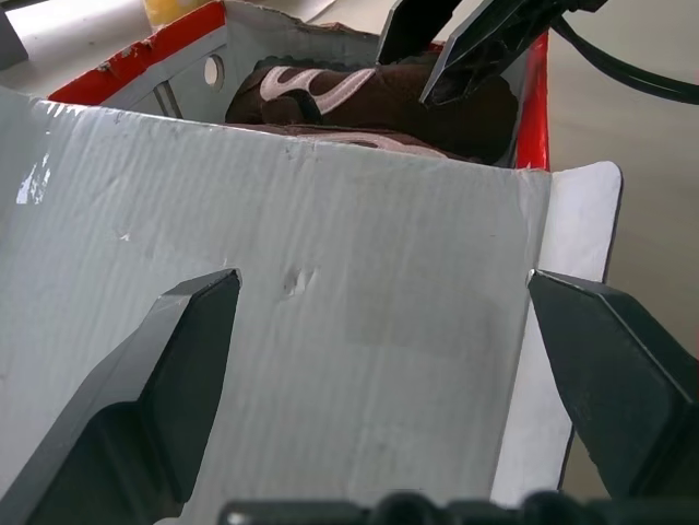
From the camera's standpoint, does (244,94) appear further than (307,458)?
Yes

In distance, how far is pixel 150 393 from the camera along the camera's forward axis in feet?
0.199

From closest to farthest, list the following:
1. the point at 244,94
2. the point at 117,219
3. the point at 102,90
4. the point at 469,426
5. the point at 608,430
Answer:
the point at 608,430, the point at 469,426, the point at 117,219, the point at 102,90, the point at 244,94

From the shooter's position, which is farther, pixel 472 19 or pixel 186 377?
pixel 472 19

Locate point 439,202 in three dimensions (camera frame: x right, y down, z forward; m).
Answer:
(0.022, -0.015, 0.105)

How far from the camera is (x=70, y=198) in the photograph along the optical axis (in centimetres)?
12.0

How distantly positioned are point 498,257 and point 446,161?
0.089ft

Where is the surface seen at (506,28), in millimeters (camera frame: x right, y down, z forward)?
(51, -76, 137)

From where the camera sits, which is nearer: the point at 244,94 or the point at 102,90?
the point at 102,90

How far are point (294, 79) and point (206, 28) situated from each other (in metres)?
0.049

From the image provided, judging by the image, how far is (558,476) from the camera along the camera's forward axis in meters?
0.076

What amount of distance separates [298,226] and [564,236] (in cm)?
6.1

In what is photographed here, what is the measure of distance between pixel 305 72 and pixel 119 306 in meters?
0.128

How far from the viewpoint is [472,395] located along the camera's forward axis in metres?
0.095

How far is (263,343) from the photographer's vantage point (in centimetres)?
10.3

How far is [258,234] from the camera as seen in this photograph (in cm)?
10.9

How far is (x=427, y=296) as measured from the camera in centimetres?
10.1

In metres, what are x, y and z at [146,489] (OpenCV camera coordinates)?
(-0.031, 0.035, 0.066)

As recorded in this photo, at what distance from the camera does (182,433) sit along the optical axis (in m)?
0.073

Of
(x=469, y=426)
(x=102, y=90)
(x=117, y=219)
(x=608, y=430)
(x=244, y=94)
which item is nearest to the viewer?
(x=608, y=430)

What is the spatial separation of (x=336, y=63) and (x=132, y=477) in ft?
0.634

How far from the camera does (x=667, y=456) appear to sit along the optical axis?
6.2 centimetres

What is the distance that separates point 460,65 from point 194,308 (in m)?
0.119
